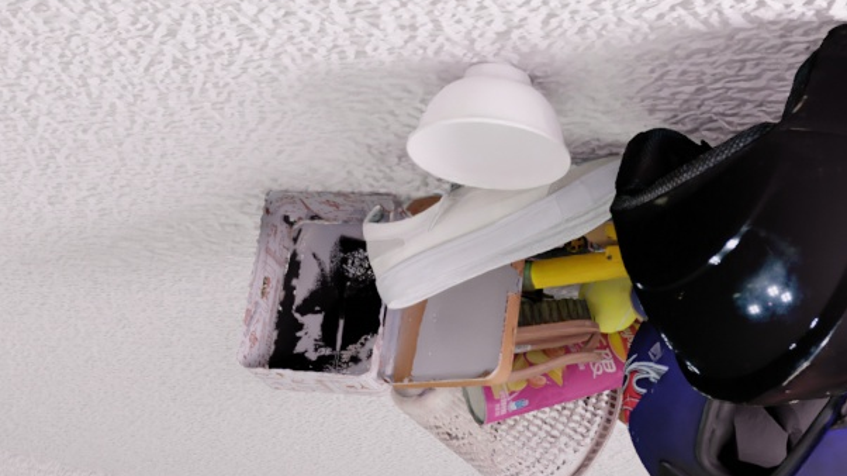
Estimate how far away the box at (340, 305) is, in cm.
116.1
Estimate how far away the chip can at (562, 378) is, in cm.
132.5
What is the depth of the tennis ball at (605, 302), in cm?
130.4
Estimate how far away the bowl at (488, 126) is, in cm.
93.2
